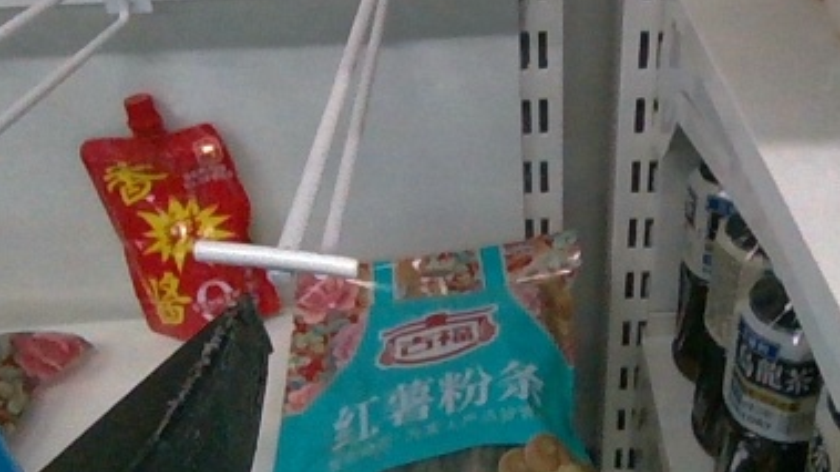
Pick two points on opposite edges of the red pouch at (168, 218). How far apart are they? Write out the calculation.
True size ≈ 8.4 cm
Opposite edges: (120, 237), (242, 189)
Size in the image = √((242 - 120)² + (237 - 189)²) = 131 px
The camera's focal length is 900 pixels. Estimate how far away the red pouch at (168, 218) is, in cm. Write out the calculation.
Depth = focal length · true size / size in the image = 900 · 8.4 / 131 = 57.7 cm
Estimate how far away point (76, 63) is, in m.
0.427
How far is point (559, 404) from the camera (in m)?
0.517
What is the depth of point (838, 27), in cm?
45.8
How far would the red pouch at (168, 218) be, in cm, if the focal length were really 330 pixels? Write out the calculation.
Depth = focal length · true size / size in the image = 330 · 8.4 / 131 = 21.2 cm
